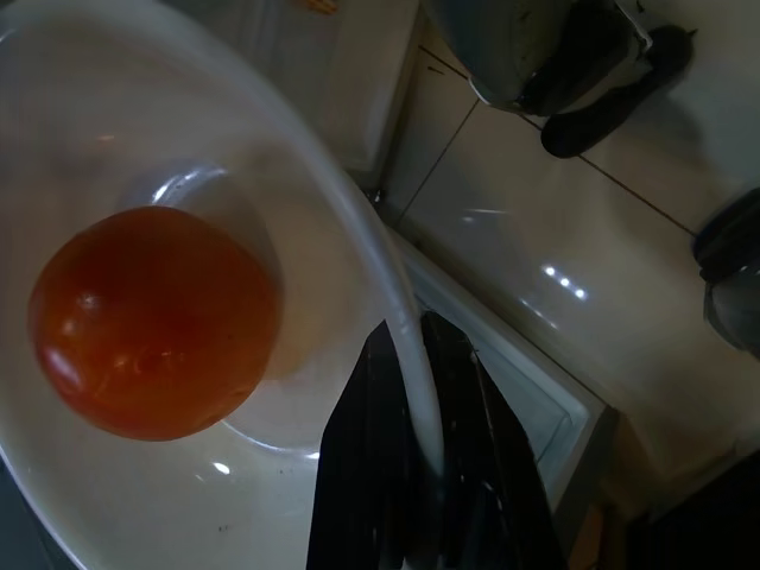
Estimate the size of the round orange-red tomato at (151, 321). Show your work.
Real size ~ 5.5 cm
Opposite edges: (62, 249), (244, 398)
Size in the image = sqrt((244 - 62)**2 + (398 - 249)**2) = 235 px
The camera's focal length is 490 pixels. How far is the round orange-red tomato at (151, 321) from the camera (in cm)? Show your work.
Distance from the camera = focal length * real size / size in the image = 490 * 5.5 / 235 = 11.5 cm
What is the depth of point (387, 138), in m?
0.781
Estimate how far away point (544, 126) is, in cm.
69.2
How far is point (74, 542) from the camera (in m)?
0.137
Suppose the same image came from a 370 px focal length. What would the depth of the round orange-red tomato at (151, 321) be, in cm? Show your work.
Distance from the camera = focal length * real size / size in the image = 370 * 5.5 / 235 = 8.7 cm
